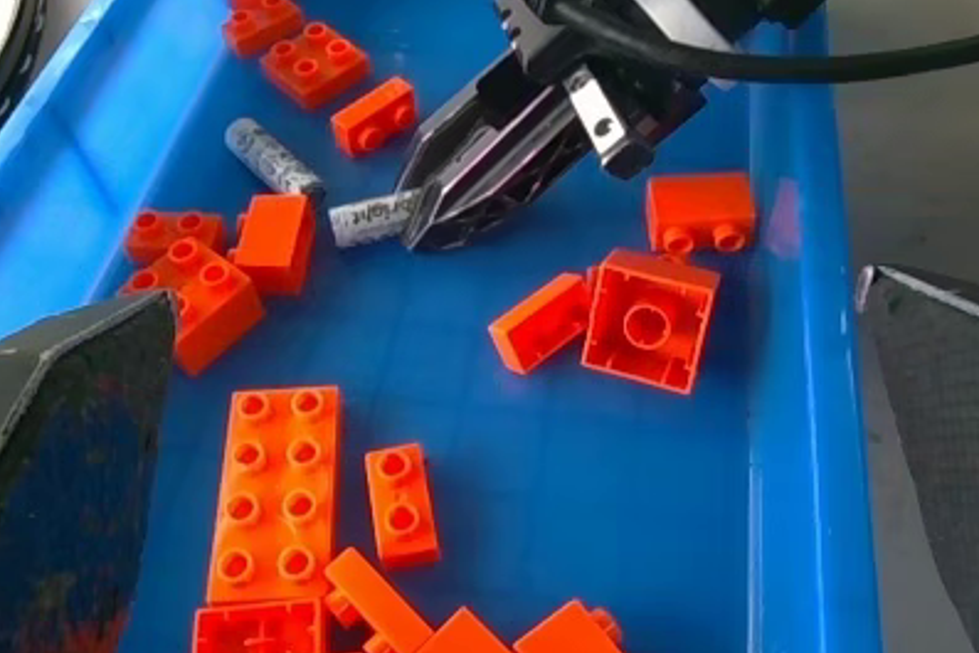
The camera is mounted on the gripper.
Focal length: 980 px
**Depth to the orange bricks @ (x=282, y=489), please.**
The camera is 24.9 cm from the orange bricks @ (x=282, y=489).

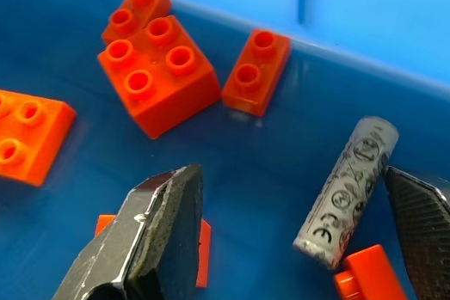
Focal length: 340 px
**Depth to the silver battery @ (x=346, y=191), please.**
The camera is 10.1 cm from the silver battery @ (x=346, y=191).

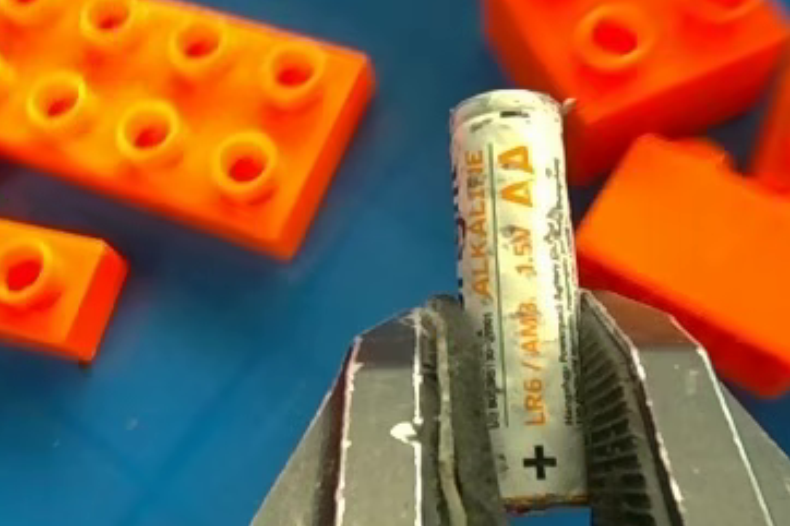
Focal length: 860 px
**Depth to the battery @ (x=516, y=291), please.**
The camera is 9.2 cm from the battery @ (x=516, y=291).

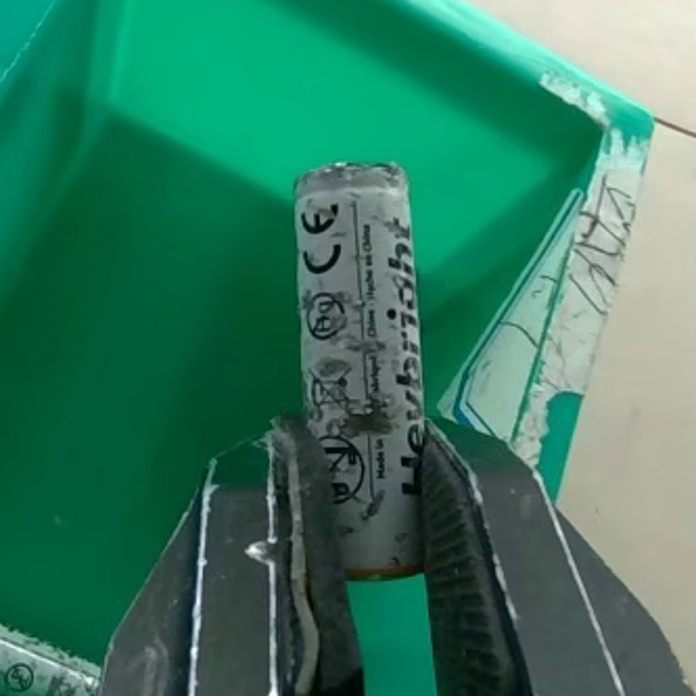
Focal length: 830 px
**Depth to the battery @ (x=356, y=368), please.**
The camera is 9.7 cm from the battery @ (x=356, y=368).

